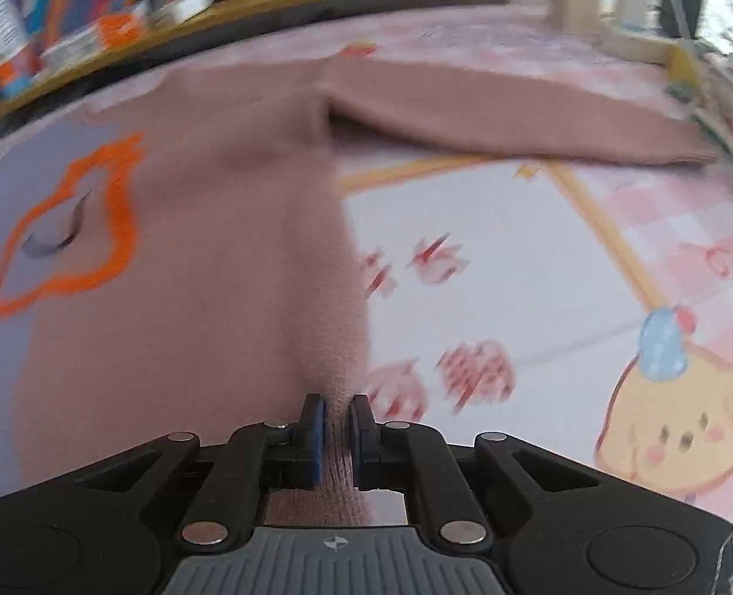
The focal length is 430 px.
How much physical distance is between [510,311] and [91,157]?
0.339 m

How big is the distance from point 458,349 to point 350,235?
77 mm

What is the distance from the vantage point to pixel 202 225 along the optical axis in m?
0.235

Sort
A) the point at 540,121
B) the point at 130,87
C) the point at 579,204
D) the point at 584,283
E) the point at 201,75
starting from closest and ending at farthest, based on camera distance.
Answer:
the point at 584,283
the point at 579,204
the point at 540,121
the point at 201,75
the point at 130,87

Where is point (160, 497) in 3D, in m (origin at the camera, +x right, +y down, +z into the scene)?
(-0.034, 0.034, 0.063)

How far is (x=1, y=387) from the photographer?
17.2 cm

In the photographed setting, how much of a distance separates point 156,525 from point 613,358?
179 mm

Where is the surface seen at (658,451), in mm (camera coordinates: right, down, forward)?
(119, 61, 141)

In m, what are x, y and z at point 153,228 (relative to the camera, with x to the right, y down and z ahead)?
(-0.126, -0.042, 0.238)

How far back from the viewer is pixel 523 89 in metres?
0.275

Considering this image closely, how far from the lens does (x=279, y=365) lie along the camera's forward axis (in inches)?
6.33

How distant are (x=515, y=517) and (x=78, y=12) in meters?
0.671

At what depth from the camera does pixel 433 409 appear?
0.543 feet

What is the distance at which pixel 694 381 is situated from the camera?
0.510ft

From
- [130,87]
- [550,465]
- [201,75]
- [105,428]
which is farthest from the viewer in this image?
[130,87]

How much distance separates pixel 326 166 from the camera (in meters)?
0.249

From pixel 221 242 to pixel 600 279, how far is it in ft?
0.639

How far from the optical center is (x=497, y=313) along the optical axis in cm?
18.8

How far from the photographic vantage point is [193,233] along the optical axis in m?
0.232

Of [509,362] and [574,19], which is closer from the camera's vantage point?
[509,362]

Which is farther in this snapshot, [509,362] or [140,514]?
[509,362]

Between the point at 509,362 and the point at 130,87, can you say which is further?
the point at 130,87

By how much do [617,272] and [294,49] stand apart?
0.367 metres
